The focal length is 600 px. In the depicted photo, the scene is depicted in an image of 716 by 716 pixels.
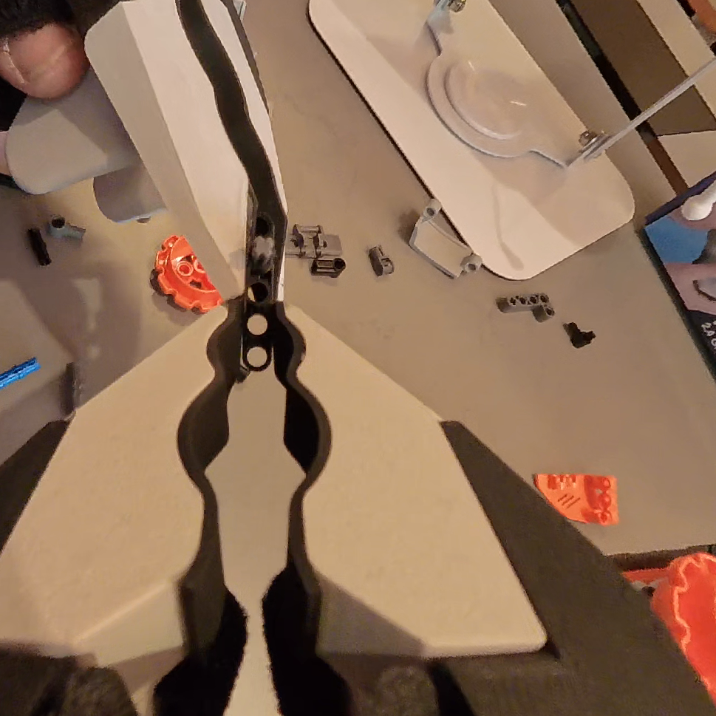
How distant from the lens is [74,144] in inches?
5.38

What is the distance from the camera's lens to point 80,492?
0.247 feet

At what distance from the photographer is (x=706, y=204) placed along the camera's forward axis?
0.939 feet

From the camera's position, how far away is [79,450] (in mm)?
82

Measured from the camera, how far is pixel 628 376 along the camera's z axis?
0.381 meters

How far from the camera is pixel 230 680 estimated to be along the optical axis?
210 mm

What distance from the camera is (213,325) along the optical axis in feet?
0.382

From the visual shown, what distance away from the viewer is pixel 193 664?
0.201m
